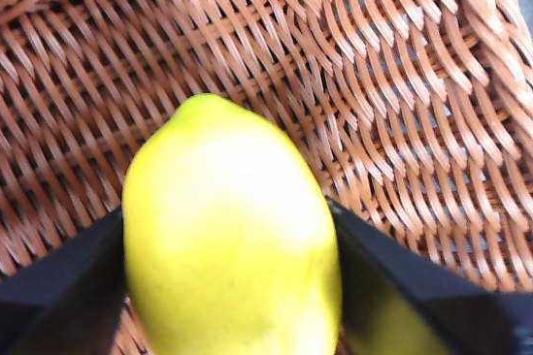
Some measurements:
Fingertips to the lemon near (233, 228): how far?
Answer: ~0.041 m.
